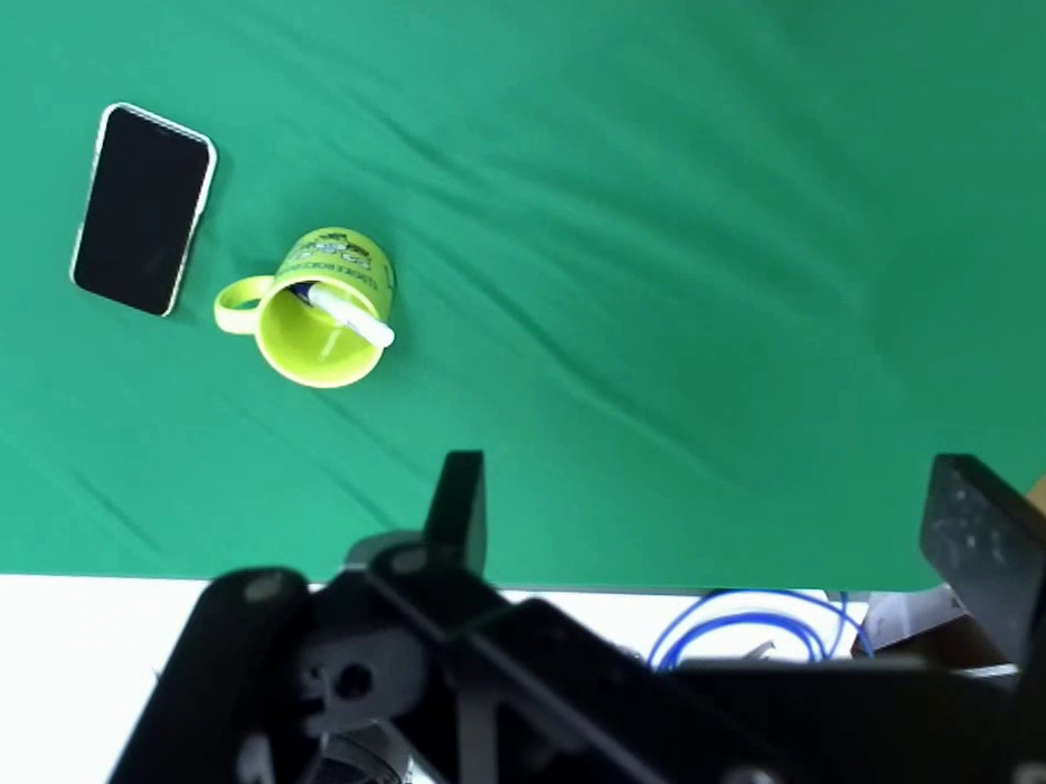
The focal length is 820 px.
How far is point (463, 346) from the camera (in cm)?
67.9
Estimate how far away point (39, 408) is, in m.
0.678
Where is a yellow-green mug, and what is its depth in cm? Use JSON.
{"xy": [316, 349], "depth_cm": 60.2}
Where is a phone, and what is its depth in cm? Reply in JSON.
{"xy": [152, 170], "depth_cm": 58.1}
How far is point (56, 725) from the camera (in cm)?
89.6
